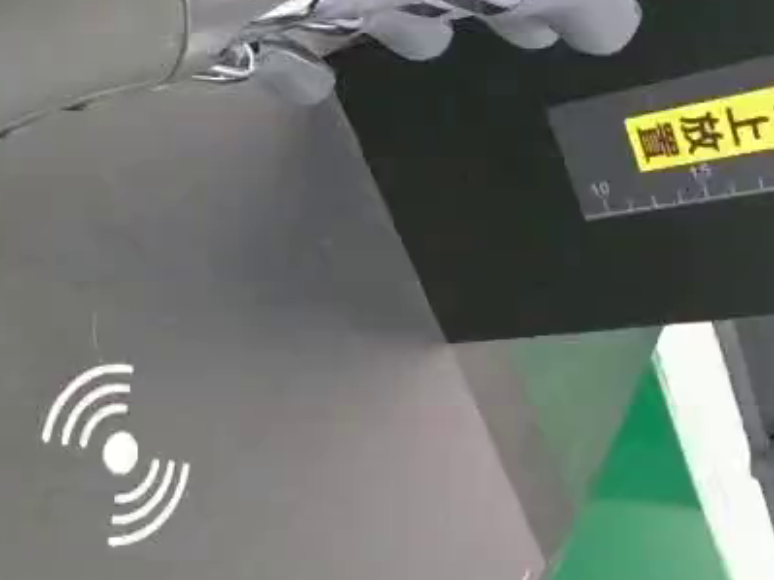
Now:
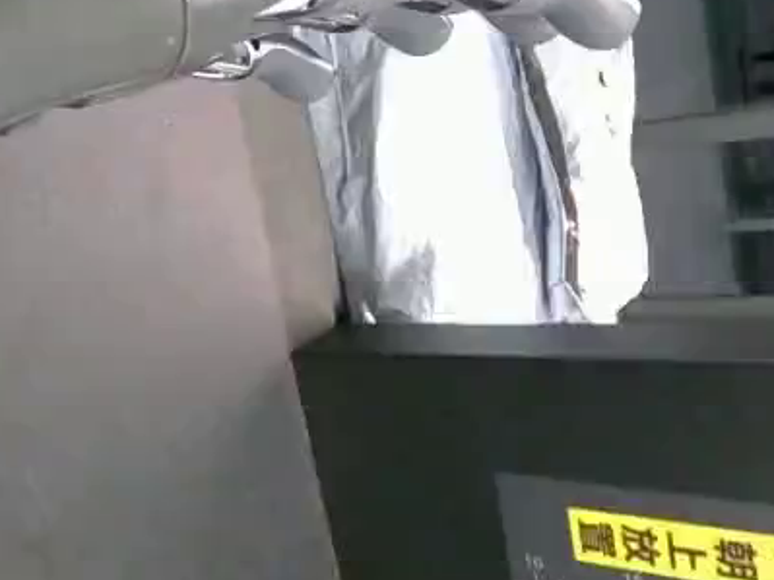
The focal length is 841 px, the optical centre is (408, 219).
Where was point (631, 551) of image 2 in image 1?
[693, 143]
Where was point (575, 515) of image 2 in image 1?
[632, 125]
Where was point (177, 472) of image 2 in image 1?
[238, 171]
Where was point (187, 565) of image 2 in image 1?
[269, 258]
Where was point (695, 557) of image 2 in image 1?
[757, 125]
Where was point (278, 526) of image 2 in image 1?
[347, 226]
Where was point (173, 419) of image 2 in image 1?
[222, 121]
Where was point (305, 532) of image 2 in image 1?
[374, 233]
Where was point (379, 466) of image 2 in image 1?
[431, 147]
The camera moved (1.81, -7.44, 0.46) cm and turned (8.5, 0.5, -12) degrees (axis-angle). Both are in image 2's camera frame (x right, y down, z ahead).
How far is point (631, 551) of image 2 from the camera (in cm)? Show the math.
Same point in image 1: (693, 143)
Lens distortion: small
Without the rotation = (693, 143) rotated by (-8.5, -0.5, 12) degrees = (682, 327)
Disparity in y = 327 - 551 = -224 px
Pixels from centre = 327 - 219 = 108 px
Depth = (focal length × move down - pixels from centre × move ahead) / disparity = (841 × (-7.44) - 108 × 0.46) / (-224) = (-6257.04 - 49.68) / (-224) = -6306.72 / (-224) = 28.2 cm
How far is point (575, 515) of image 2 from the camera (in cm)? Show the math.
Same point in image 1: (632, 125)
Lens distortion: small
Without the rotation = (632, 125) rotated by (-8.5, -0.5, 12) degrees = (625, 297)
Disparity in y = 297 - 515 = -218 px
Pixels from centre = 297 - 219 = 78 px
Depth = (focal length × move down - pixels from centre × move ahead) / disparity = (841 × (-7.44) - 78 × 0.46) / (-218) = (-6257.04 - 35.88) / (-218) = -6292.92 / (-218) = 28.9 cm
